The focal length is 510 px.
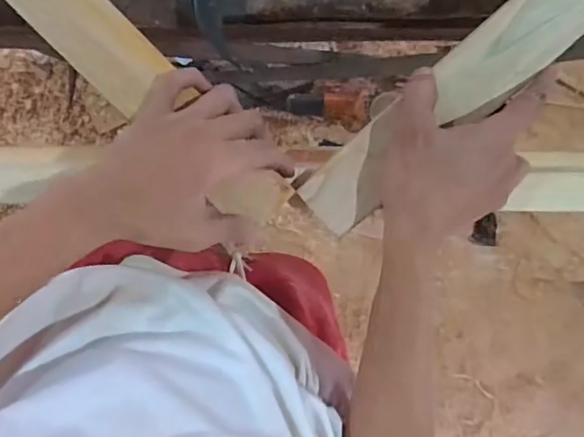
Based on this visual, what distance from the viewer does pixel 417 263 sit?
383mm

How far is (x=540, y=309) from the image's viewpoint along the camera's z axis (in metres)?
1.493

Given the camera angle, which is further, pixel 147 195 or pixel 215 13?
pixel 215 13

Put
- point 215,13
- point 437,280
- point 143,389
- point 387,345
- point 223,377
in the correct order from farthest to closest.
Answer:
point 437,280
point 215,13
point 387,345
point 223,377
point 143,389

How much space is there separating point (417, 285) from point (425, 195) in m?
0.065

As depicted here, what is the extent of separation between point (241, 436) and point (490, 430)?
4.816 ft

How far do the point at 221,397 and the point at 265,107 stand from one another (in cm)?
104.7

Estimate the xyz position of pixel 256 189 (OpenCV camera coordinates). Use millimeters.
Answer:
(-29, -22, 396)

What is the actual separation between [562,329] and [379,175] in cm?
135.2

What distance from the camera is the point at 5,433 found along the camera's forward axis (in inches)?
10.25

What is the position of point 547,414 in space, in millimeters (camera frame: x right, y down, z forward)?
(720, 563, 1567)

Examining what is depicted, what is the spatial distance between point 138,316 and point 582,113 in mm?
1381

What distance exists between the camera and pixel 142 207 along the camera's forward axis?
33.8 cm

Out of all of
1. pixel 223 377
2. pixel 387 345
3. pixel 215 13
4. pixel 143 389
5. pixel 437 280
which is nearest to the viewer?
pixel 143 389

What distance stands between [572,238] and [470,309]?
0.312m

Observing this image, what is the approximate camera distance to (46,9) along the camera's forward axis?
0.358 metres

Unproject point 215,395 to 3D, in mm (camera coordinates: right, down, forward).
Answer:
(-52, 117, 330)

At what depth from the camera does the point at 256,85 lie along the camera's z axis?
122.6 centimetres

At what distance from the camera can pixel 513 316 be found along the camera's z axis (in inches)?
58.52

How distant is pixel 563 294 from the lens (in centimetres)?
150.9

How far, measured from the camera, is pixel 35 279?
0.322m

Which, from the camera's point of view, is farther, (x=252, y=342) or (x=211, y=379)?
(x=252, y=342)
